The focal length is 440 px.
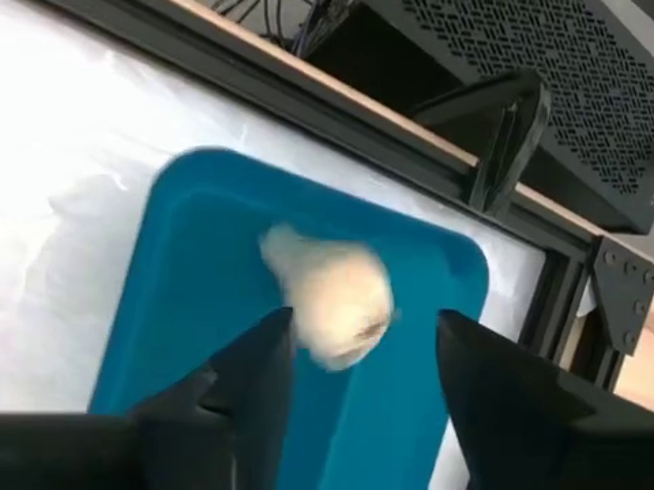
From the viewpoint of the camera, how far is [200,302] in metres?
0.196

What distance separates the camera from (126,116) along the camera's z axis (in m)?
0.179

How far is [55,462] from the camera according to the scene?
0.035 m

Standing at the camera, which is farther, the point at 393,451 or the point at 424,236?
the point at 393,451

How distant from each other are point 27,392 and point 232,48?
161mm

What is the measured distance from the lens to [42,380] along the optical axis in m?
0.176

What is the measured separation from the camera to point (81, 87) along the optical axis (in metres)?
0.172

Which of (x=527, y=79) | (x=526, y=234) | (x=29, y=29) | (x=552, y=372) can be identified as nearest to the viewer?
(x=552, y=372)

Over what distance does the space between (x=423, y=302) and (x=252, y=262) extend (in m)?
0.078

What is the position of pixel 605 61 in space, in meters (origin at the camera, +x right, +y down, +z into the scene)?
(0.396, -0.261, 0.622)

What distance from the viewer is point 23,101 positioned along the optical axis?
0.544 feet

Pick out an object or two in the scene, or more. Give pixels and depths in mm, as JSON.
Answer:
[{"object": "pale garlic bulb", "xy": [329, 306], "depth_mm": 169}]

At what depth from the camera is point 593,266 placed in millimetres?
253

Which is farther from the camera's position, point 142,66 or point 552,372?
point 142,66

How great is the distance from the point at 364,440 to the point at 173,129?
0.169 metres

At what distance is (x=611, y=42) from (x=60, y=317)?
0.752 metres

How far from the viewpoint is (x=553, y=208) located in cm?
24.8

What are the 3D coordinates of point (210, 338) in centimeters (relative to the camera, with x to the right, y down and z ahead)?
(-5.3, 4.2, 19.8)
